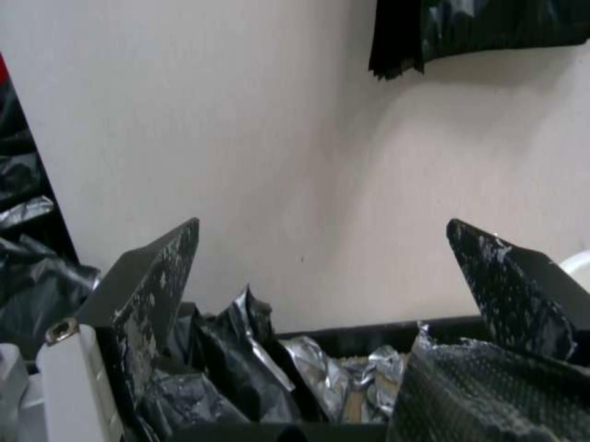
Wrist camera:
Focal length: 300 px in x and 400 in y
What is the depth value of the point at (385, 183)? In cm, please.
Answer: 44.6cm.
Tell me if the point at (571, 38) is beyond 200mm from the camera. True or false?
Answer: True.
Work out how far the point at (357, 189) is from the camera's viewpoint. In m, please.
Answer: 0.450m.
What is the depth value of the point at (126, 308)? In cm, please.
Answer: 7.7cm.
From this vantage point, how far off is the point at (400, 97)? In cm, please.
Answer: 40.2cm.
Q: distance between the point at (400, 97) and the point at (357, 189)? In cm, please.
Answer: 11.2cm.
